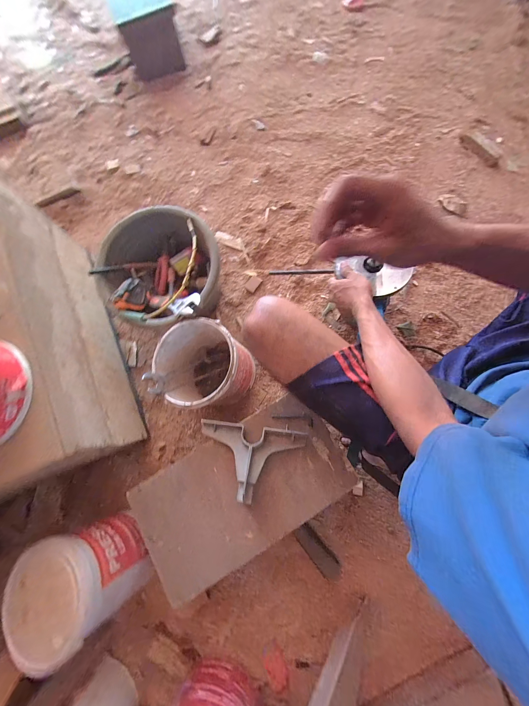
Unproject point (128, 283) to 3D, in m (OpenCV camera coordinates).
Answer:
(-0.307, -0.156, 0.577)

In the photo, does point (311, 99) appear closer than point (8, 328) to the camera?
No

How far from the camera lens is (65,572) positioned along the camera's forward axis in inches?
17.17

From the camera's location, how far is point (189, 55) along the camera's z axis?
1024mm

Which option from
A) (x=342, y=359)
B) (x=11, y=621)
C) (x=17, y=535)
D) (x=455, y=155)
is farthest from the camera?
(x=455, y=155)

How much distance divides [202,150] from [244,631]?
4.375 ft

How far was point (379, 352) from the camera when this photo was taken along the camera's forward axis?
37.9 cm

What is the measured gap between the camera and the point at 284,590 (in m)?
0.572

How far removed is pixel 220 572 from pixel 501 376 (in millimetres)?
582

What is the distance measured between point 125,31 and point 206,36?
1.182ft

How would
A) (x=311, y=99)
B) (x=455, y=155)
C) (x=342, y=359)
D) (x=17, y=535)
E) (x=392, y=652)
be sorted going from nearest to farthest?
1. (x=342, y=359)
2. (x=392, y=652)
3. (x=17, y=535)
4. (x=455, y=155)
5. (x=311, y=99)

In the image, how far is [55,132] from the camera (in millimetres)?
947

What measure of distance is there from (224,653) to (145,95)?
1.753 m

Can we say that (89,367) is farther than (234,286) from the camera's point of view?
No

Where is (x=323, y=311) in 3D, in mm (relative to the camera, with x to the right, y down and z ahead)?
(164, -115, 705)

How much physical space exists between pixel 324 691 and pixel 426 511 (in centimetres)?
53.1

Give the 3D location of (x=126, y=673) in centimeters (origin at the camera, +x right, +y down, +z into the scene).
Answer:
(-31.1, 72.0, 57.4)

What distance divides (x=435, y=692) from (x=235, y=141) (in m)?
1.493

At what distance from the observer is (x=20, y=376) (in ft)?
1.294

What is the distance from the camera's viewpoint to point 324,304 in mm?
705

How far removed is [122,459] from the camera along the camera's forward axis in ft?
2.082

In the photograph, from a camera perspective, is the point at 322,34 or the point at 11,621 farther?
the point at 322,34

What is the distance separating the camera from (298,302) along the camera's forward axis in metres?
0.727
